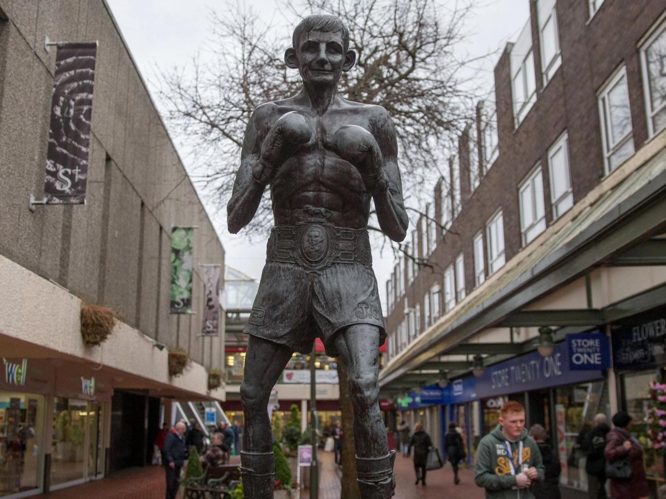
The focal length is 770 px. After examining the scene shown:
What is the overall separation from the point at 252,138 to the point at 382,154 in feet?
2.22

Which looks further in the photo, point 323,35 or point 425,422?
point 425,422

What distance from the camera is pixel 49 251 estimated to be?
1395 centimetres

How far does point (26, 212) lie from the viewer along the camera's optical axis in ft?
41.4

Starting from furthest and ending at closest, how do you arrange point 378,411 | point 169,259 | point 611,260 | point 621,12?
point 169,259 → point 621,12 → point 611,260 → point 378,411

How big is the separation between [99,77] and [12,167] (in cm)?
600

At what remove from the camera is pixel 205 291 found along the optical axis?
3435 centimetres

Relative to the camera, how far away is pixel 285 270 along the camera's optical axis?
371 cm

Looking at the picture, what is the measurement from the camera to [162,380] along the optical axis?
877 inches

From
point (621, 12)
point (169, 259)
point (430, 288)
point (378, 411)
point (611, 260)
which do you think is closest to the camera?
point (378, 411)

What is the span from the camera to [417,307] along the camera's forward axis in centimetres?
4479

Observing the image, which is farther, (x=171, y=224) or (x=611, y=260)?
(x=171, y=224)

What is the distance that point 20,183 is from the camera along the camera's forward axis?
12.2m

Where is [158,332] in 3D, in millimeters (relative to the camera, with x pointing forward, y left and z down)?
(24768, 5652, 2696)

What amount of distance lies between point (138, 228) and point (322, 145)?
19038mm

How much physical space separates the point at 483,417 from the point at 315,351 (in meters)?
11.0

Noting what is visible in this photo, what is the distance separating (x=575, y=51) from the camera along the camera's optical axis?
1662cm

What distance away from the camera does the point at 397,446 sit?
41995 millimetres

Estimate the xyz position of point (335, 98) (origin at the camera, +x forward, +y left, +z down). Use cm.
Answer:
(400, -1, -78)

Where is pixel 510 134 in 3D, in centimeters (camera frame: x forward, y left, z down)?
(2164, -491, -320)

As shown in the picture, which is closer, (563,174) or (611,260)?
(611,260)

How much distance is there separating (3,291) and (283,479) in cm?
743

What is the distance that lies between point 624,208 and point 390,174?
4157 mm
